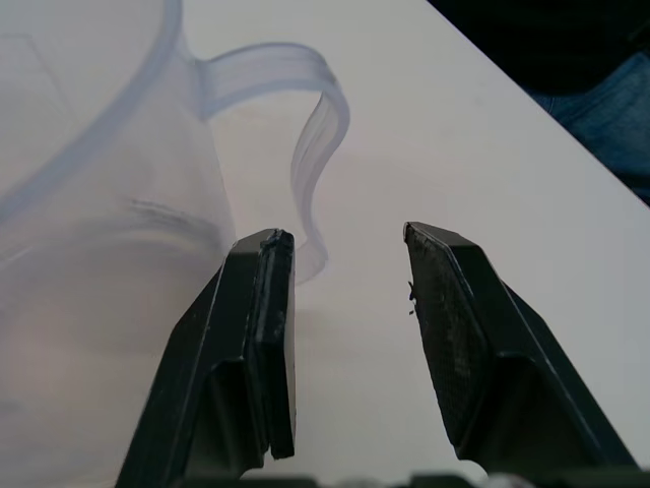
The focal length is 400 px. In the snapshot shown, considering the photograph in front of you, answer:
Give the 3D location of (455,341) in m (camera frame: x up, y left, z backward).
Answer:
(-0.017, -0.022, -0.066)

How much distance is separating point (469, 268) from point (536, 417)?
0.02 m

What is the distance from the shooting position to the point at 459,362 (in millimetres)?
64

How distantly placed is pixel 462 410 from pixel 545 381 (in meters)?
0.01

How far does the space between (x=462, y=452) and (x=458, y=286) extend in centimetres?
2.8

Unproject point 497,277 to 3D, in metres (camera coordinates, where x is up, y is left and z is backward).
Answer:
(-0.006, -0.028, -0.066)

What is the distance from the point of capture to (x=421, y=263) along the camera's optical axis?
0.278 feet

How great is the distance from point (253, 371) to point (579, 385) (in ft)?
0.15

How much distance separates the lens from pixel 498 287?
6.4cm

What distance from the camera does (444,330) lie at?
71 mm

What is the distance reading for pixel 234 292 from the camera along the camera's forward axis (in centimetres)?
6.3

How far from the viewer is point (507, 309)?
2.40 inches

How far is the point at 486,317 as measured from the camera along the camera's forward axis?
0.06 meters

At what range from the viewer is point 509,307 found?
6.1cm

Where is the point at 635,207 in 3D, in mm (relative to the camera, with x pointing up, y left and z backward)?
(17, -161, -205)

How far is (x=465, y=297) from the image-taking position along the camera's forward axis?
6.3 cm
